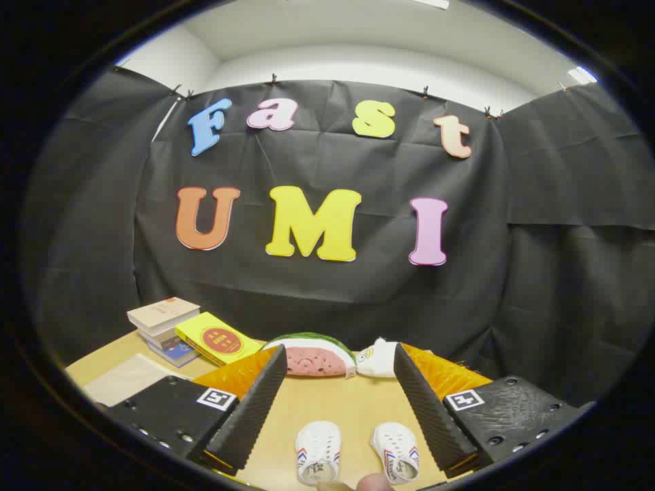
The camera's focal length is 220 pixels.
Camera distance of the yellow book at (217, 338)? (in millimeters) 580
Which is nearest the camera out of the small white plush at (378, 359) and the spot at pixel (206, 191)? small white plush at (378, 359)
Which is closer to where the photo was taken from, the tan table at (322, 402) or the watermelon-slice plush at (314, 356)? tan table
